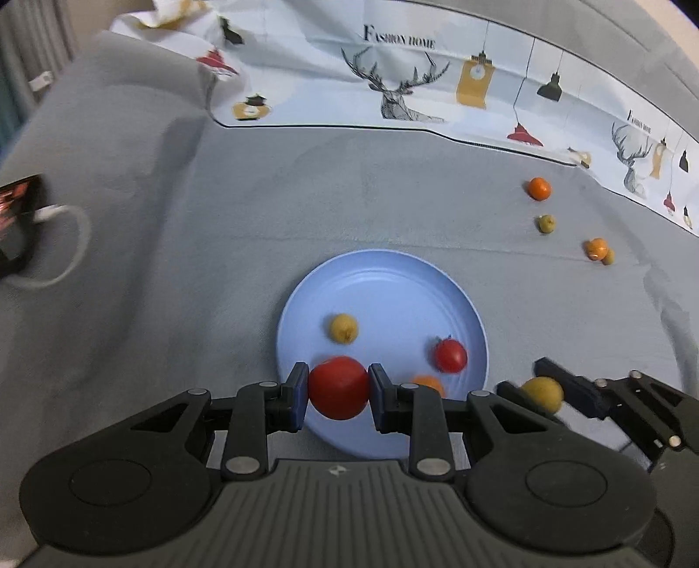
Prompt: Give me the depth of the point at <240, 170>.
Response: 37.1 centimeters

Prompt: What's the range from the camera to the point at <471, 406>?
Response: 8.8 centimeters

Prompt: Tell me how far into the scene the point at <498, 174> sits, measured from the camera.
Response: 43.0 centimeters

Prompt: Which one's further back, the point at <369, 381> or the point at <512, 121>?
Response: the point at <512, 121>

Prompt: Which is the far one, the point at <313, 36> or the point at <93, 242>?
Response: the point at <313, 36>

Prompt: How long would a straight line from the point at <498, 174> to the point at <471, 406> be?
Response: 45.2 centimeters

